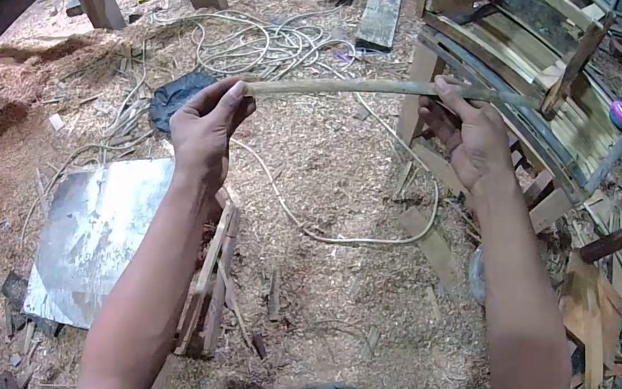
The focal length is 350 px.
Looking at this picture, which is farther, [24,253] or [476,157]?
[24,253]

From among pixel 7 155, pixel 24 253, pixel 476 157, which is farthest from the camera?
pixel 7 155

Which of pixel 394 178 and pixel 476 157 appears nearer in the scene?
pixel 476 157

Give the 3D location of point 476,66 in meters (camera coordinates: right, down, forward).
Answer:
(0.289, -0.227, 0.516)

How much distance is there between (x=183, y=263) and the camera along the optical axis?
34.4 centimetres

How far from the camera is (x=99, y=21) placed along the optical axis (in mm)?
1097

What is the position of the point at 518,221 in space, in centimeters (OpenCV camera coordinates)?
(21.6, 1.8, 31.0)

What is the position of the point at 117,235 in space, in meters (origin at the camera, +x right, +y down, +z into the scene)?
(-0.321, 0.061, 0.506)

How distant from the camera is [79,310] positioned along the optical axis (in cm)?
44.0

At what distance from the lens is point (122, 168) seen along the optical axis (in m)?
0.572

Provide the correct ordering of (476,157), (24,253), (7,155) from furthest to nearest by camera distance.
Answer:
(7,155)
(24,253)
(476,157)

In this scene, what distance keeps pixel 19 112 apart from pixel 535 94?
4.918 feet

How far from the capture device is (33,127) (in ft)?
3.018

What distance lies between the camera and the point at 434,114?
0.391 m

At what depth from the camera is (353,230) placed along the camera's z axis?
74.0cm

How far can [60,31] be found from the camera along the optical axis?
1.391 meters

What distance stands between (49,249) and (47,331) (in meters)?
0.302

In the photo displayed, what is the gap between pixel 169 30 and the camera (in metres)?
1.131

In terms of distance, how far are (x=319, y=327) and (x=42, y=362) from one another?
2.247 feet

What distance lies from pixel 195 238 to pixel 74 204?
36.5 cm

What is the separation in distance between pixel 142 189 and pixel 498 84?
0.634 m

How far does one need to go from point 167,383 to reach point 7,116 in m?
1.134
